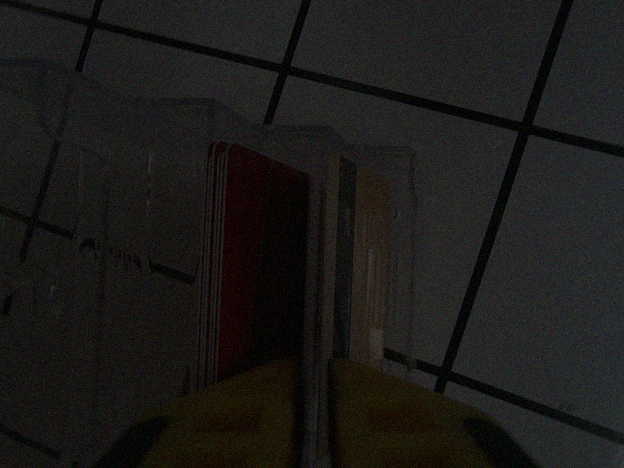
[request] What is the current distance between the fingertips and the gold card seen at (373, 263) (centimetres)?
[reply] 5.3 cm
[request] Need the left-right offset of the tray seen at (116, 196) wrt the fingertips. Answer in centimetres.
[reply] Left 9.1 cm
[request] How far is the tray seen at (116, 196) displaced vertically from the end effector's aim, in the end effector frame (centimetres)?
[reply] Up 1.0 cm
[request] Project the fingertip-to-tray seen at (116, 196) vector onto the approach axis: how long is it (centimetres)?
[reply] 9.8 cm
